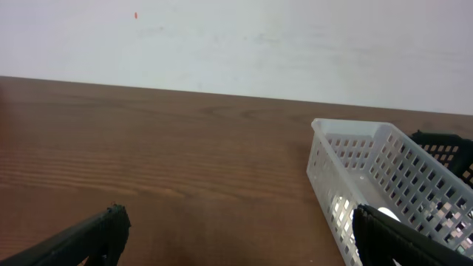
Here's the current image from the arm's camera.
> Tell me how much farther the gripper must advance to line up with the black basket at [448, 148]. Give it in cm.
about 25.3 cm
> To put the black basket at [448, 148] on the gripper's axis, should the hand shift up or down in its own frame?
down
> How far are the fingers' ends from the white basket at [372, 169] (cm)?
about 36.2 cm
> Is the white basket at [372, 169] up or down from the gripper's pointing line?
down
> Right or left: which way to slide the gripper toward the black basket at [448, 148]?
right
